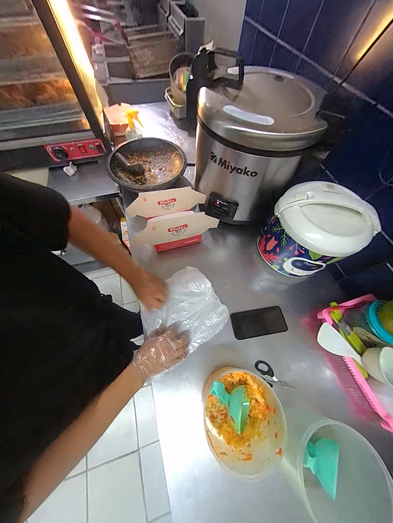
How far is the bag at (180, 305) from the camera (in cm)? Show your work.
Opposite edges: (145, 338), (210, 281)
True size parallel to the image plane ≈ 27.1 cm
Size in the image = √((210 - 145)² + (338 - 281)²) = 86 px
Focal length ≈ 170 px
Depth = focal length × true size / size in the image = 170 × 27.1 / 86 = 53.6 cm
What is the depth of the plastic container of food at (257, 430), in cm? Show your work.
Opposite edges: (244, 369), (245, 476)
True size parallel to the image plane ≈ 25.2 cm
Size in the image = √((245 - 244)² + (476 - 369)²) = 107 px
Depth = focal length × true size / size in the image = 170 × 25.2 / 107 = 40.0 cm
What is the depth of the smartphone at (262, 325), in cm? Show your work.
Opposite edges: (232, 327), (284, 317)
True size parallel to the image plane ≈ 17.0 cm
Size in the image = √((284 - 232)² + (327 - 317)²) = 53 px
Depth = focal length × true size / size in the image = 170 × 17.0 / 53 = 54.5 cm
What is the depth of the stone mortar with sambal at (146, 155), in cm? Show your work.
Opposite edges: (106, 164), (187, 164)
True size parallel to the image plane ≈ 37.5 cm
Size in the image = 187 - 106 = 81 px
Depth = focal length × true size / size in the image = 170 × 37.5 / 81 = 78.7 cm
